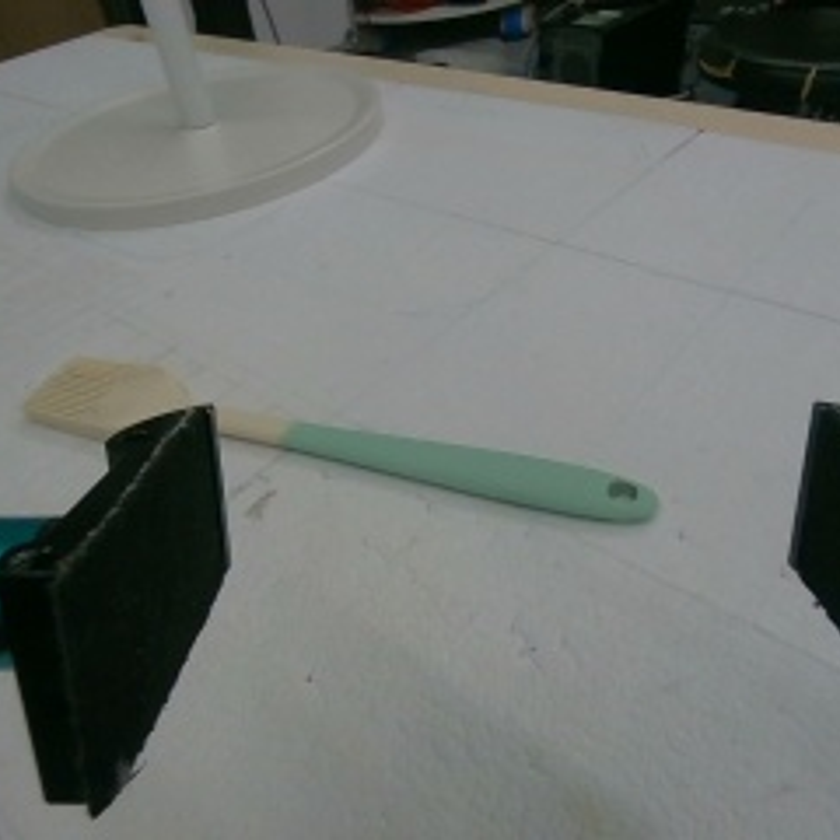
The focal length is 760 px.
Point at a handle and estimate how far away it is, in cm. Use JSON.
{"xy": [568, 488], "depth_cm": 19.8}
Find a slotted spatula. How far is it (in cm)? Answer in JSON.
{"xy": [103, 393], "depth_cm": 25.3}
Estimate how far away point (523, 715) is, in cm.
15.5
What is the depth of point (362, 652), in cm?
17.1
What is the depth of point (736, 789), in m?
0.139
